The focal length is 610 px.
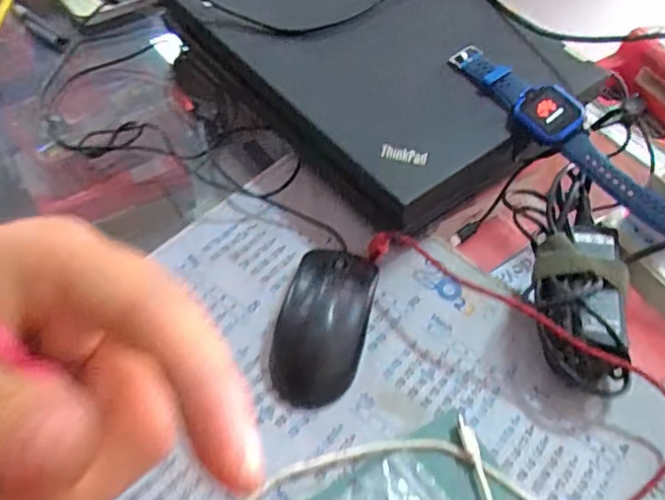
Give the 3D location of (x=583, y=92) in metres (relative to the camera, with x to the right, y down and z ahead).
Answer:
(0.197, -0.124, 0.472)

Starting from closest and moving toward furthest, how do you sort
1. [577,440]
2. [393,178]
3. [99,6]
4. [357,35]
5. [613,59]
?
1. [577,440]
2. [393,178]
3. [357,35]
4. [99,6]
5. [613,59]

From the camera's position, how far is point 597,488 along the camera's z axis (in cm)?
35.3

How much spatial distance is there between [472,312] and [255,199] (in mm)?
182

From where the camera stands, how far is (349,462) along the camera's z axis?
1.169 feet

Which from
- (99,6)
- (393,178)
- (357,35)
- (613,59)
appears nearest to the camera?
(393,178)

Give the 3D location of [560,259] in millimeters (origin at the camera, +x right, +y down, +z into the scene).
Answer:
(152, 7, 401)

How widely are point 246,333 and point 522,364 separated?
0.185m

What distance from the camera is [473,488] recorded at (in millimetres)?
347

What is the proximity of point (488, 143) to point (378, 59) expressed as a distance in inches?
4.92

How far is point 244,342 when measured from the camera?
40.2 cm

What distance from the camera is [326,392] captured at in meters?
0.381

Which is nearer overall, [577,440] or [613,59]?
[577,440]

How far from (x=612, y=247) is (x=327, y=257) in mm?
196

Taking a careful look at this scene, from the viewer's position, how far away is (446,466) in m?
0.354

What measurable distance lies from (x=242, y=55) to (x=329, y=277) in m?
0.202

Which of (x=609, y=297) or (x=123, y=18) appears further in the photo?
(x=123, y=18)

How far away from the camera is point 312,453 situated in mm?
360

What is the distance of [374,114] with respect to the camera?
1.488 ft

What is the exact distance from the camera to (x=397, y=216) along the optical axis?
16.26 inches

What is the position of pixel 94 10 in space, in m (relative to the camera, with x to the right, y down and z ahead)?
(-0.239, -0.240, 0.616)

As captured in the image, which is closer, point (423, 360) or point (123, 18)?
point (423, 360)

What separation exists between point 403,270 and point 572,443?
15.9 cm
